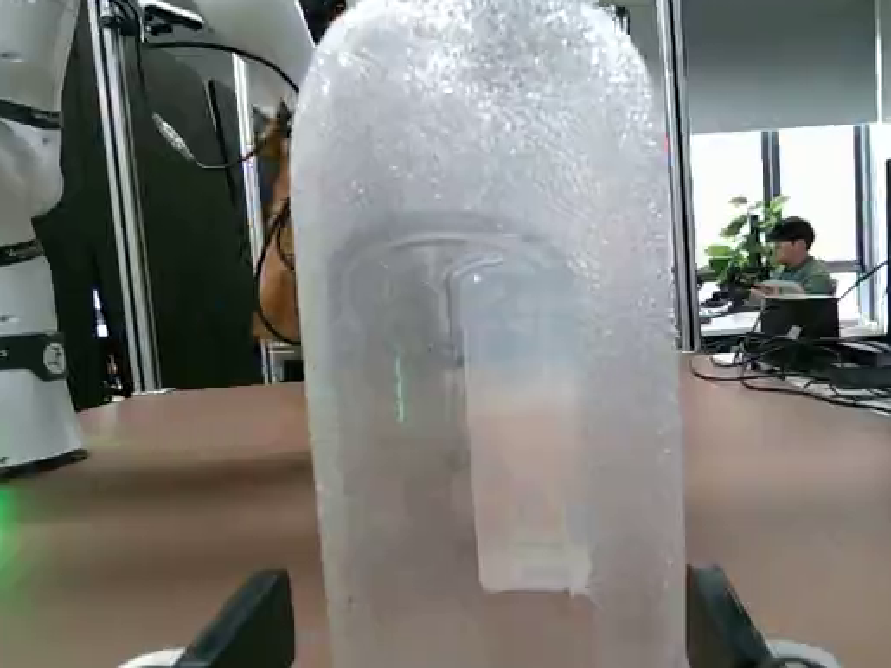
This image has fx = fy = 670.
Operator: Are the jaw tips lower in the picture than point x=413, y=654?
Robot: no
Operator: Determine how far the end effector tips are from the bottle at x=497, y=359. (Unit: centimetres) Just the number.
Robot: 5.6
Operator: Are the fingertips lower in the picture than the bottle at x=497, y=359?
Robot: yes
